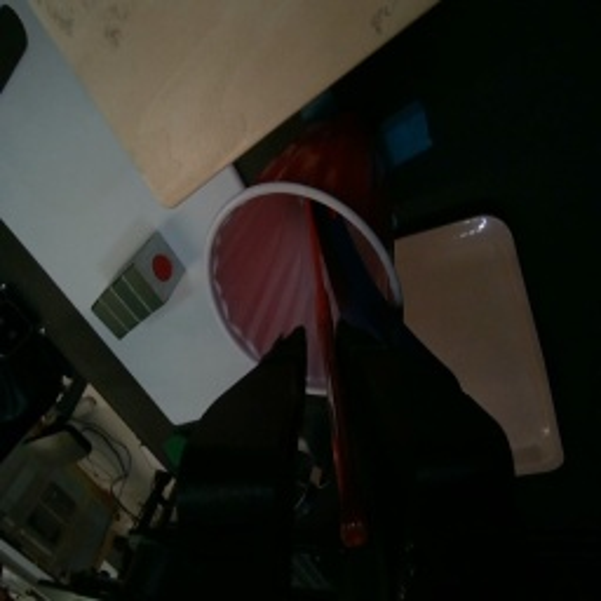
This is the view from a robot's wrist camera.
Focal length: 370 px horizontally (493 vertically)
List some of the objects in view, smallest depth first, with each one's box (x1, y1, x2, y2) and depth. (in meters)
- wooden board: [31, 0, 437, 207], 0.136 m
- pink cup: [204, 181, 401, 394], 0.225 m
- pink tray: [394, 216, 563, 474], 0.263 m

